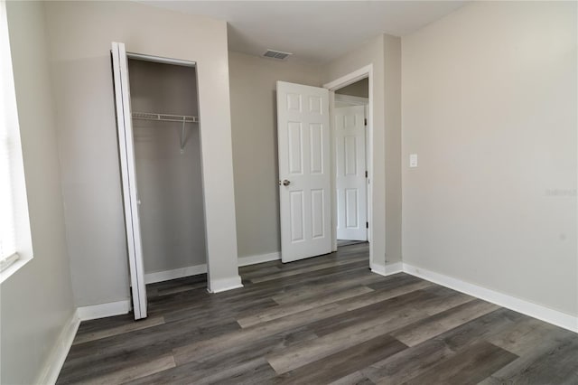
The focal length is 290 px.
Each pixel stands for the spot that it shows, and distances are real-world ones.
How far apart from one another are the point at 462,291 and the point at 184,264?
2.77 m

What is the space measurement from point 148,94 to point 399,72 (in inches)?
103

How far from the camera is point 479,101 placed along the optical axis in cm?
240

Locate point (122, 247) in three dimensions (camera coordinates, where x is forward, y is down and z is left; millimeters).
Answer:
(2344, 442, 1346)

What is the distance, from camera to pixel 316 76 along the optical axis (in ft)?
12.8

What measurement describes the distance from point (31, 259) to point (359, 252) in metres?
3.39

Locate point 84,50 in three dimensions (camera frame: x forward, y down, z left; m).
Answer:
(2.19, -1.08, 1.55)

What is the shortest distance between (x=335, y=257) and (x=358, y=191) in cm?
127

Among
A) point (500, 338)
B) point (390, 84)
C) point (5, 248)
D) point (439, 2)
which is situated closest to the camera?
point (5, 248)

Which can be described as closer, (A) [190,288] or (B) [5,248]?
(B) [5,248]

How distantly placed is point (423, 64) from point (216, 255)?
8.97 ft

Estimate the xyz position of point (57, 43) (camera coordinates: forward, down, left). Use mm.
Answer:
(2133, -1092, 1703)

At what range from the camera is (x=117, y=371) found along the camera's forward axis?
1.63 m

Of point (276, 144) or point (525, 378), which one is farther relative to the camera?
point (276, 144)

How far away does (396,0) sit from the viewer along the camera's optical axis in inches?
93.6

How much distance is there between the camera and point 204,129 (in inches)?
102

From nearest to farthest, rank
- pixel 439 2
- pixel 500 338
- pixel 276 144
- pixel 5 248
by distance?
pixel 5 248 < pixel 500 338 < pixel 439 2 < pixel 276 144

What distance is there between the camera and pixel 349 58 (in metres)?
3.41

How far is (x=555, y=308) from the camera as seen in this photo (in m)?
2.03

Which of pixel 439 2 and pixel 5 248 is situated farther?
pixel 439 2

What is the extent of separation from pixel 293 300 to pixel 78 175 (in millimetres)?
1973

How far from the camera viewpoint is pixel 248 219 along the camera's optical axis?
3.55 metres

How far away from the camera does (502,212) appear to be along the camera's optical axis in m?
2.30
